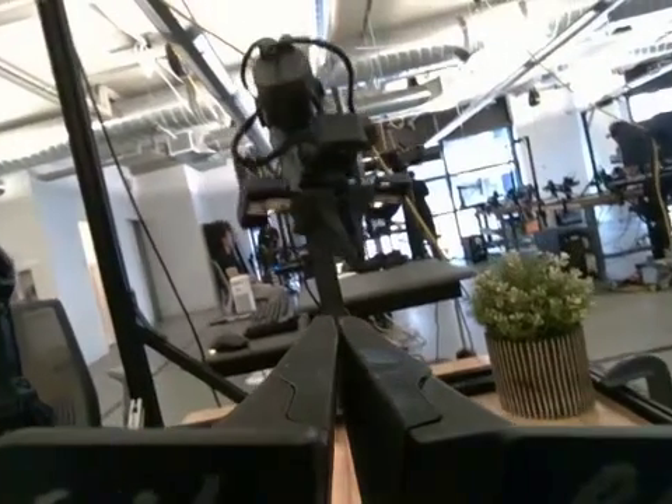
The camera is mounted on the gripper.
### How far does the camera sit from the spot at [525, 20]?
Roughly 481.8cm from the viewpoint.

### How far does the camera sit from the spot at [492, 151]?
Roughly 573.1cm from the viewpoint.

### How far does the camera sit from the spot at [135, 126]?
Roughly 476.3cm from the viewpoint.

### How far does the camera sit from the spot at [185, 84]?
Roughly 453.0cm from the viewpoint.

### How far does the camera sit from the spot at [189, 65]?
Roughly 391.7cm from the viewpoint.

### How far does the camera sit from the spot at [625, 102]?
Roughly 544.5cm from the viewpoint.

